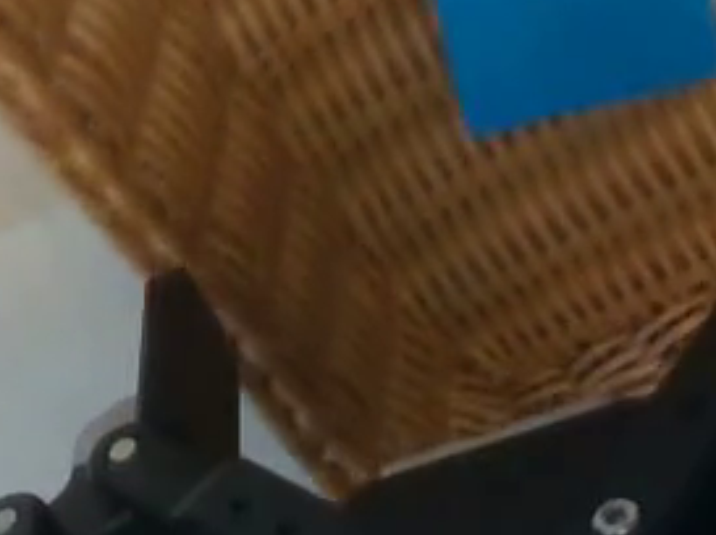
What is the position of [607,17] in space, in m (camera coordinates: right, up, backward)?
(0.043, 0.043, -0.283)

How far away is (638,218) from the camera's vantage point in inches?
15.25

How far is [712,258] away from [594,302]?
30mm

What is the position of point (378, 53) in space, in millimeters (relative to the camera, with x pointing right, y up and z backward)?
(4, 47, -360)

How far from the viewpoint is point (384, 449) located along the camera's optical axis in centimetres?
37.5

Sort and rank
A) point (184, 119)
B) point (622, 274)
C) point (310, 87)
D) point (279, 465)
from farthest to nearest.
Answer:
point (279, 465)
point (622, 274)
point (310, 87)
point (184, 119)

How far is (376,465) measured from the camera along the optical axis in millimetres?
369

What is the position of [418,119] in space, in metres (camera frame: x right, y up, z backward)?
(0.014, 0.034, -0.370)

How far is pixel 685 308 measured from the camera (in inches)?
15.70

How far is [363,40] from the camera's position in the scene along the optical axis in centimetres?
35.9

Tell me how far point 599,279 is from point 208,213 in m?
0.11

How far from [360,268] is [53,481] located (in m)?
0.13

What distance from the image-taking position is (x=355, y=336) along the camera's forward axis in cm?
37.6

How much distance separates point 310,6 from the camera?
0.35 meters

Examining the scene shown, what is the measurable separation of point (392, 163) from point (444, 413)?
6.7 centimetres

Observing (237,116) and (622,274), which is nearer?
(237,116)

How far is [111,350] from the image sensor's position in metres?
0.42

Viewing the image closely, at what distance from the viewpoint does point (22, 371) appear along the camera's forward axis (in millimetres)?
429

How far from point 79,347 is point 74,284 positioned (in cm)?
2.1

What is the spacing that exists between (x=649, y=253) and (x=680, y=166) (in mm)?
24

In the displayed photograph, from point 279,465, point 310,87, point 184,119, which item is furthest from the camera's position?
point 279,465

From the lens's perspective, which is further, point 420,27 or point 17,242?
point 17,242
